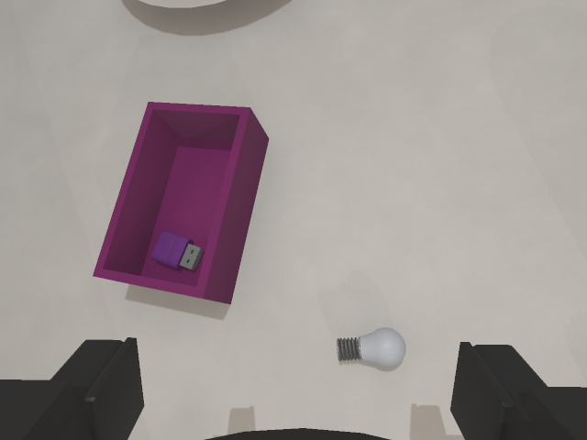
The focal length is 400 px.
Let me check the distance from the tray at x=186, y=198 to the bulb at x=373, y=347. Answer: Looks like 14.9 centimetres.
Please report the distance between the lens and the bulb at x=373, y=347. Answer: Maybe 19.7 centimetres.
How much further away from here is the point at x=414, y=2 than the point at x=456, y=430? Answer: Roughly 7.4 centimetres.
